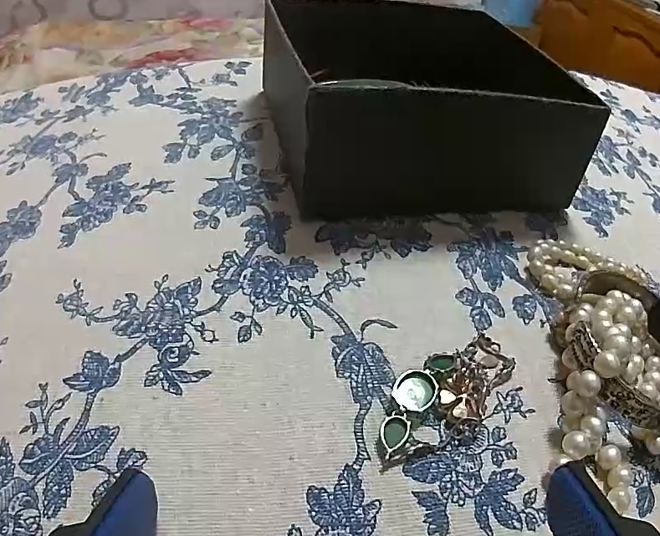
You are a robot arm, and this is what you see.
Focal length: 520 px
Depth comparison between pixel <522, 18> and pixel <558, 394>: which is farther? Pixel <522, 18>
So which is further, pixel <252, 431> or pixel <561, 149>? Pixel <561, 149>
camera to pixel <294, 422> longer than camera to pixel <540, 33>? Nope
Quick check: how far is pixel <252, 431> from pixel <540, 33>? 205.9 centimetres
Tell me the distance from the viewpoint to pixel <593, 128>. 19.1 centimetres
